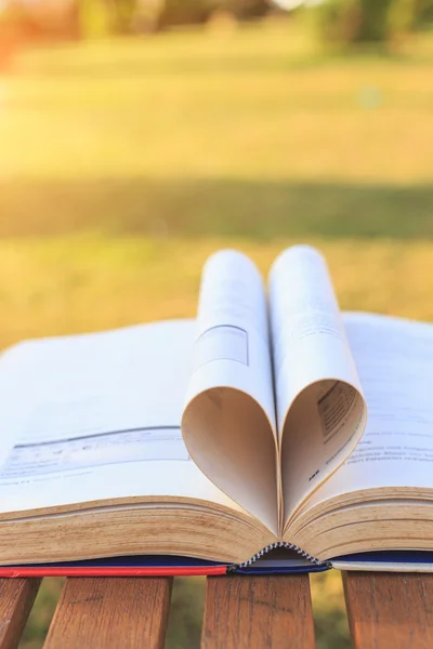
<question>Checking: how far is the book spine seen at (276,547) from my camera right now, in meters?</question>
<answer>0.614 m</answer>
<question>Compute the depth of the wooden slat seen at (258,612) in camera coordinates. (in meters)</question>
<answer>0.580 m</answer>
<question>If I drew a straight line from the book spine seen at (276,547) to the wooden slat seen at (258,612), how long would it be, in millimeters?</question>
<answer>44 mm</answer>
